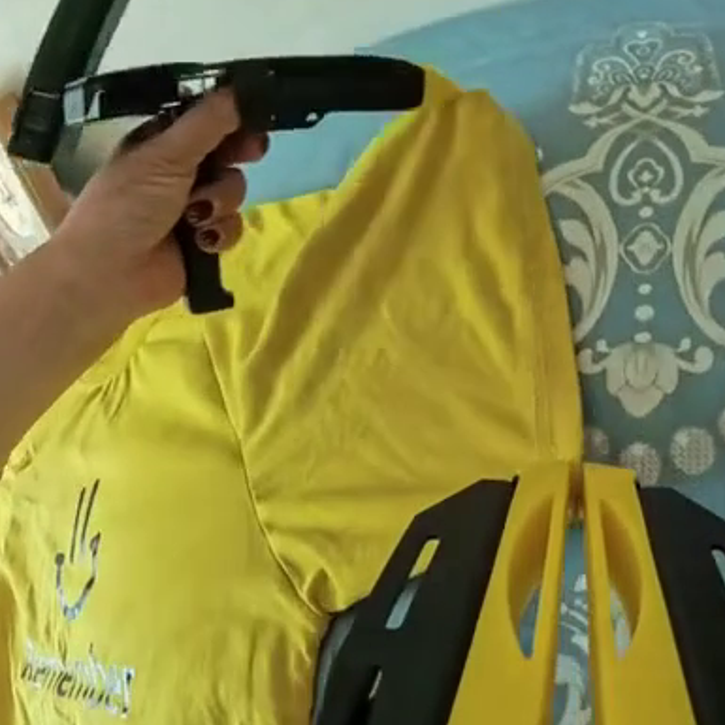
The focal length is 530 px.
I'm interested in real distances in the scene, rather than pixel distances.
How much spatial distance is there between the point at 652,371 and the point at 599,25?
1.123 feet

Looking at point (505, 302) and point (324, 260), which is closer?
point (505, 302)

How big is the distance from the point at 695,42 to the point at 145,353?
1.808ft

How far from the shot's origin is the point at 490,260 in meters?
0.30

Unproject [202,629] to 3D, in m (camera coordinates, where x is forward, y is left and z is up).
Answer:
(0.330, 0.118, -0.166)

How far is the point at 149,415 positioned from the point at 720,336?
1.512 ft

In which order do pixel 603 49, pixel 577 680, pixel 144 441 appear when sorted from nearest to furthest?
pixel 577 680
pixel 603 49
pixel 144 441

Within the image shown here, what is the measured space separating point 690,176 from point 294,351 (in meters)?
0.27

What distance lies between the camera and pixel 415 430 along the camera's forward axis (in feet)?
0.94

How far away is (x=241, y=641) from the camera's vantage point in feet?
0.99

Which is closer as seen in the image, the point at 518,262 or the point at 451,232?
the point at 518,262

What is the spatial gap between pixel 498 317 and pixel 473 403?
4.9 centimetres

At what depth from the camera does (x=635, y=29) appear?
0.36 meters

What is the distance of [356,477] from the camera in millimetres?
294

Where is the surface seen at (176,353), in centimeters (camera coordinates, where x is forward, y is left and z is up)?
(49.9, 17.2, 1.3)

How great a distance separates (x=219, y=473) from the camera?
1.247 feet

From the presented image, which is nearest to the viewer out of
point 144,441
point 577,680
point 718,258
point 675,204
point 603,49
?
point 577,680

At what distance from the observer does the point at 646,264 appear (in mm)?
248

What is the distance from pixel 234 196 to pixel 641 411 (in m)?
0.22

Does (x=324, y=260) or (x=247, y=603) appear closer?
(x=247, y=603)

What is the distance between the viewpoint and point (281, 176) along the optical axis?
1.757 feet

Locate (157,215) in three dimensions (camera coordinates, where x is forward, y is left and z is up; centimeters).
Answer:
(23.6, 9.3, 6.5)

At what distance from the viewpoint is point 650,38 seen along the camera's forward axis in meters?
0.34
